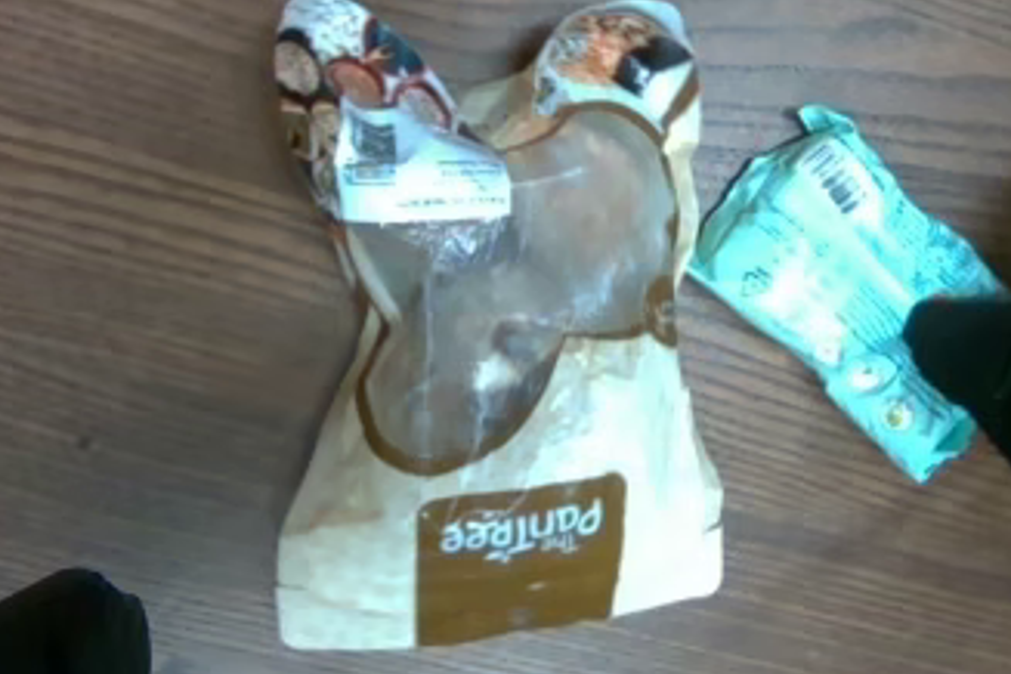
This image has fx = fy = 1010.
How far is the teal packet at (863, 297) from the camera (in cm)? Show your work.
Physical size ≈ 6.7 cm
Edge pixels: (806, 359), (934, 221)
Size in pixels = √((934 − 806)² + (359 − 221)²) = 188 px
Distance = focal length × physical size ÷ size in pixels = 1010 × 6.7 ÷ 188 = 36.0 cm
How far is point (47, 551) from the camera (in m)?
0.330
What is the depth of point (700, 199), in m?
0.356
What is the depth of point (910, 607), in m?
0.385
